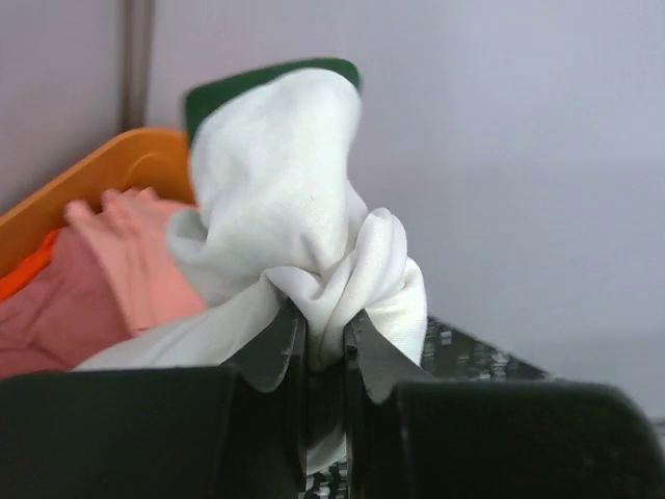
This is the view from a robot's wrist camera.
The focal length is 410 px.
Depth estimate for the spot at pixel (328,198), please. In centimetres, please. -> 13.1
How much is the distance from the spot at pixel (118,84) to the spot at pixel (300,268) (centimetres)? -> 50.1
How far is it from the spot at pixel (479,276) over to the spot at pixel (506,387) (centimetres)? -> 67.4
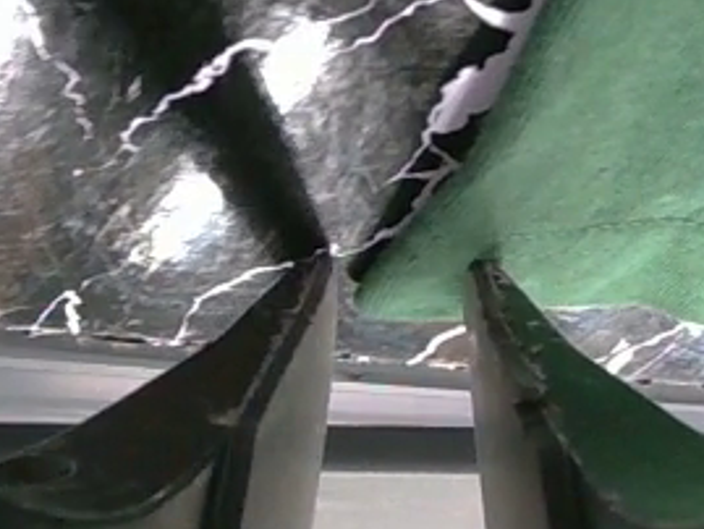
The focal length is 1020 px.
Depth estimate for the spot at pixel (482,79), please. In centimetres, please. -> 11.9
How much is the distance from the spot at pixel (482,79) to the spot at pixel (370,462) (centimetres)? -> 11.8
How far is it from the spot at pixel (166,252) over to the spot at pixel (372,514) (centimetres)? -> 12.4
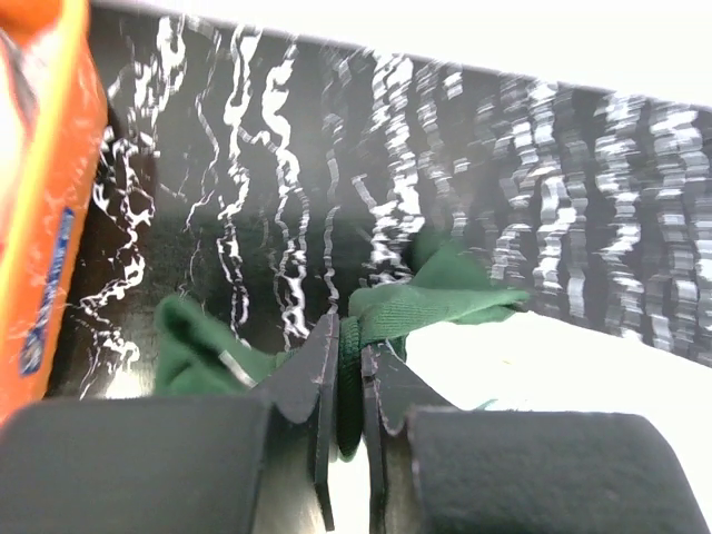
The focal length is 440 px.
Depth estimate for the spot at pixel (338,226), please. In centimetres, please. -> 46.2
How much is the distance from the spot at pixel (312,60) to the spot at pixel (338,226) (centimetres)? -> 18.6
How far is it from the spot at pixel (528,208) over to the spot at pixel (317,105) (centimetres)? -> 28.6
